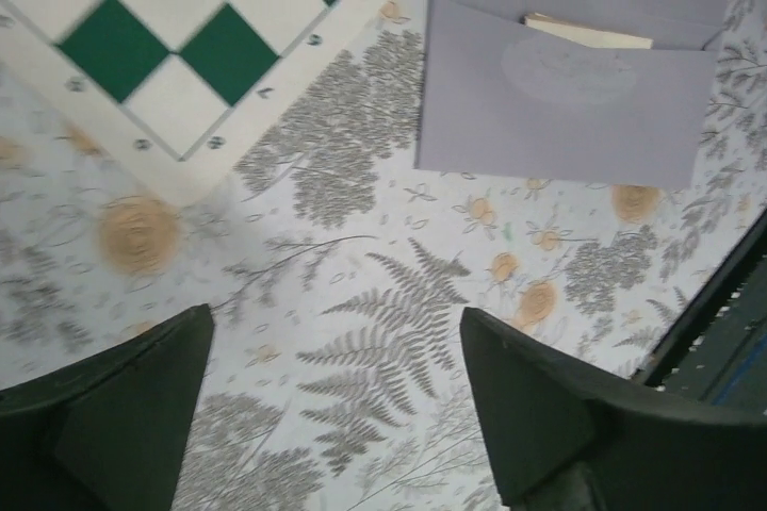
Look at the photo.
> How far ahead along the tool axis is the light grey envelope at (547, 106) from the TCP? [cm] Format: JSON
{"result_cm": 17.5}
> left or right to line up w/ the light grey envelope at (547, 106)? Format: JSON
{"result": "right"}
